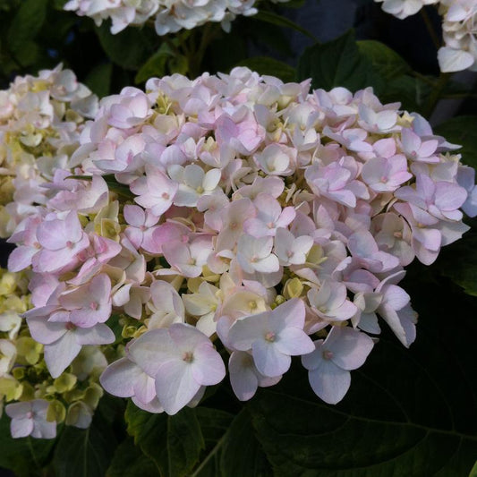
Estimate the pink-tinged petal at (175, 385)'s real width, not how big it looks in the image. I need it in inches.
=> 0.8 inches
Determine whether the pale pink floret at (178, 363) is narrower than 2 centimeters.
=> no
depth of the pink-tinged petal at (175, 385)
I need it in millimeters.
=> 354 millimeters
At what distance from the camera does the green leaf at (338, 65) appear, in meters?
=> 0.570 meters
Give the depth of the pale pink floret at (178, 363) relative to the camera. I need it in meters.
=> 0.356 meters
